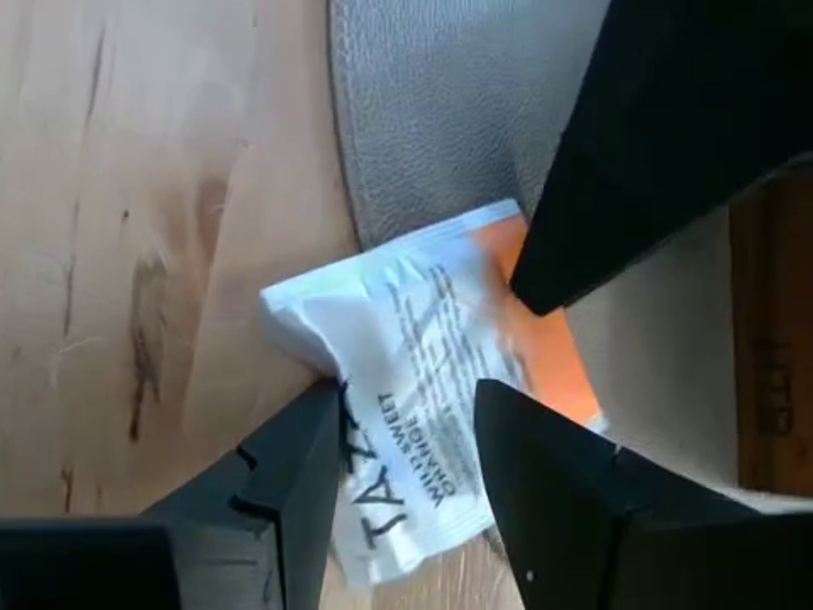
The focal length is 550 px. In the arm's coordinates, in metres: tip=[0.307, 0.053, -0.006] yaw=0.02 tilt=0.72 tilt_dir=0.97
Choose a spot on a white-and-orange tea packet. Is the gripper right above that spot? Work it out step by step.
White-and-orange tea packet: at (431, 366)
Spot straight below the gripper: (409, 399)
Gap right in the picture ≈ 0.005 m
Gap up in the picture ≈ 0.007 m
Picture right, in the arm's axes = (cos(yaw), sin(yaw)) = (cos(0.02), sin(0.02)) = (1.000, 0.020)
Picture up, in the arm's axes = (-sin(yaw), cos(yaw)) = (-0.020, 1.000)
Move = gap right × picture right + gap up × picture up = 0.005 × (1.000, 0.020) + 0.007 × (-0.020, 1.000) = (0.005, 0.007) m
Goal = tip + move = (0.307, 0.053) + (0.005, 0.007) = (0.312, 0.060) m
Distance to move = √(0.005² + 0.007²) = 0.009 m
Lined up (within 0.02 m)? 0.009 < 0.02, so yes
